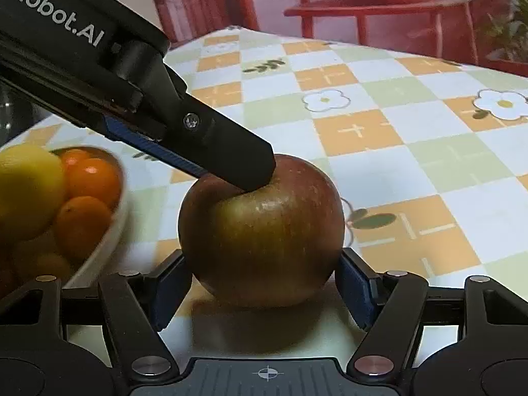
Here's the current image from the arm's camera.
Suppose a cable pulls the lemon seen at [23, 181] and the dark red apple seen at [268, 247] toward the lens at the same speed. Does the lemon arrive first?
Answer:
No
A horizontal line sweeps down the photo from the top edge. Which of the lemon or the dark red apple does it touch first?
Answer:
The lemon
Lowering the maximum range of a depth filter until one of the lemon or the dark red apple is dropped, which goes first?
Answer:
The lemon
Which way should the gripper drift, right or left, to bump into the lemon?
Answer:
Left
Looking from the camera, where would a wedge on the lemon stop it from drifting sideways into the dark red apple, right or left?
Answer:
Right
